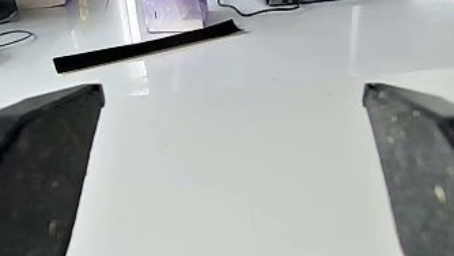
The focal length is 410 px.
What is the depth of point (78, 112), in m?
0.089
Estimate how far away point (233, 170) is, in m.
0.352
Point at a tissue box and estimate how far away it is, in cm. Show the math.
Position in the image: (178, 10)
Edge pixels: (145, 10), (207, 2)
Span in pixels = √((207 - 145)² + (10 - 2)²) = 63 px
True span ≈ 10.2 cm
Distance = focal length × true span / span in pixels = 410 × 10.2 / 63 = 66.4 cm
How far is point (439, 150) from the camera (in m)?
0.068
